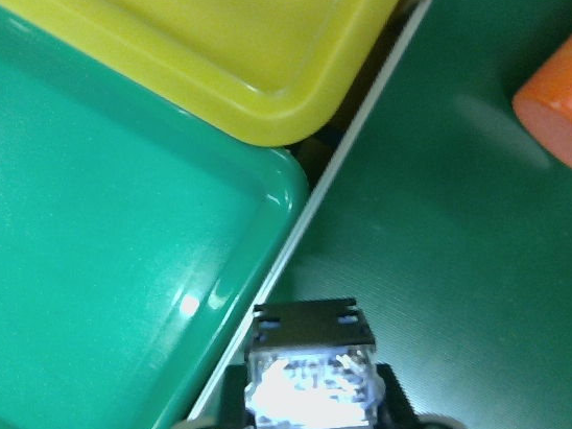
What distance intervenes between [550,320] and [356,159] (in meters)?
0.107

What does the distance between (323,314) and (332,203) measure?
58 millimetres

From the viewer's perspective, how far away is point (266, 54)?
0.247 metres

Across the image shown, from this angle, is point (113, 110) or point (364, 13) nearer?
point (364, 13)

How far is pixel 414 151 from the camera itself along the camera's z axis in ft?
0.629

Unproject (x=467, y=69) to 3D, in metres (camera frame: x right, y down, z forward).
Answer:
(0.068, -0.055, 0.186)

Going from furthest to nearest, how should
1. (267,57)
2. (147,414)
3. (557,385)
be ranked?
(147,414) → (267,57) → (557,385)

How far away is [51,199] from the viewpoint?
0.858ft

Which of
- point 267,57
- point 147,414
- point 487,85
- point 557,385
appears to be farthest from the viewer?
point 147,414

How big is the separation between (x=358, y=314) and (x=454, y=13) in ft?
0.384

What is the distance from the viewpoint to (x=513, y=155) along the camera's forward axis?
19.3cm

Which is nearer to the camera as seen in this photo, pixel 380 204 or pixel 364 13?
pixel 380 204

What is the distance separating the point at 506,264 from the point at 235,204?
0.136m

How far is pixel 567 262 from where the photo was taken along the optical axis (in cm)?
20.0

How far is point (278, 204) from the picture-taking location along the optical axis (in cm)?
24.8

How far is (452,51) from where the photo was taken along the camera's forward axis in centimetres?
18.4

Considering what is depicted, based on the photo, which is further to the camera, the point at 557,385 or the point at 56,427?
the point at 56,427

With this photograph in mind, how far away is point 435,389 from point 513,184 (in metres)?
0.093

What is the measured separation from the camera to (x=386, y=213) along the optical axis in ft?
0.645

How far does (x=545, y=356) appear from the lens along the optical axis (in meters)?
0.209

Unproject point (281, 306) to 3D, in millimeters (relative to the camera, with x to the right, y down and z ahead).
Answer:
(-2, 29, 155)

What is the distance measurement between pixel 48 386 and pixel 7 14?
0.683ft

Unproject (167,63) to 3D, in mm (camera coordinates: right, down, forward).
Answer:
(-54, -70, 222)
